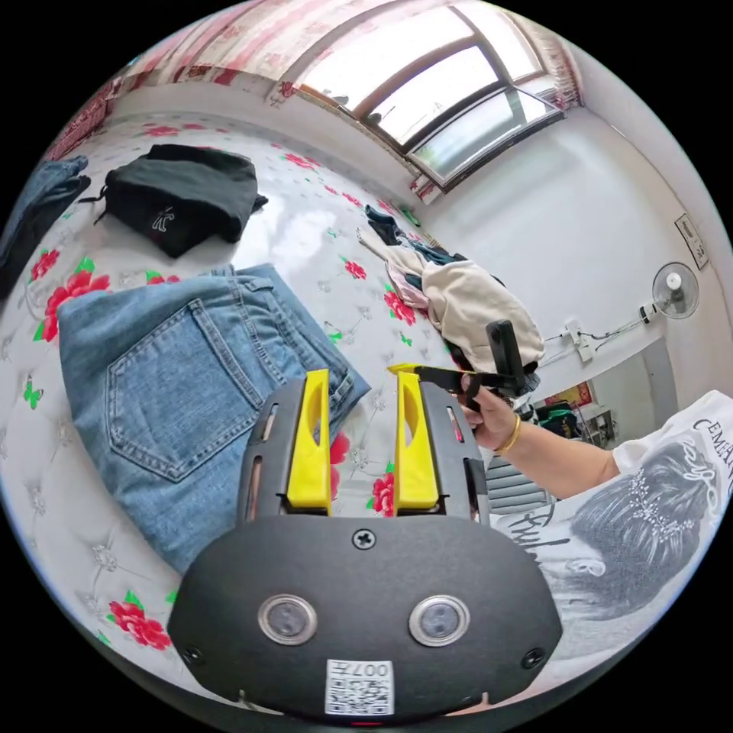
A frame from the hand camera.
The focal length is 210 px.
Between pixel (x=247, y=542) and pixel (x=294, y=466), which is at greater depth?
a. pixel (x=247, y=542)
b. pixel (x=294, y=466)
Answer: b. pixel (x=294, y=466)
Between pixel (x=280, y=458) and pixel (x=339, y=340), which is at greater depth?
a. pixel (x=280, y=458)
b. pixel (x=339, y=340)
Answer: b. pixel (x=339, y=340)
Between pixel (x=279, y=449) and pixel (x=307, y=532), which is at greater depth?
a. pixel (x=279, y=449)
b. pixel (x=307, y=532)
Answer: a. pixel (x=279, y=449)
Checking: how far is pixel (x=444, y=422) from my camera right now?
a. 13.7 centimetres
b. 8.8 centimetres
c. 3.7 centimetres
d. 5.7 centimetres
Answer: b. 8.8 centimetres
